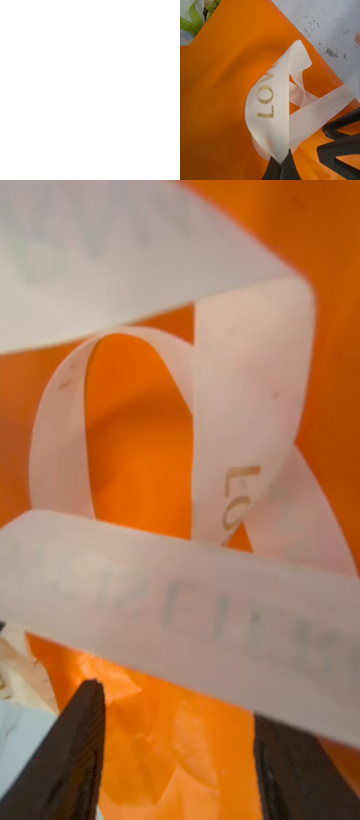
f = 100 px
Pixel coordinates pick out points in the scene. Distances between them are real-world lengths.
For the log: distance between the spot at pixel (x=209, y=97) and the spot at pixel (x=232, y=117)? 3.4 centimetres
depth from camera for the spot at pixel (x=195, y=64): 12.6 centimetres
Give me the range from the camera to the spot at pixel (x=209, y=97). 12.7 centimetres
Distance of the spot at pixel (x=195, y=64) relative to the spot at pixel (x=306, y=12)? 23.8 centimetres
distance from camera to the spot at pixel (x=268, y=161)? 13.3 centimetres
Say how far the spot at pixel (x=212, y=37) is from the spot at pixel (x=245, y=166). 15.5 centimetres
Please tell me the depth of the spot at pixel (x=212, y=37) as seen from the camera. 13.7 centimetres
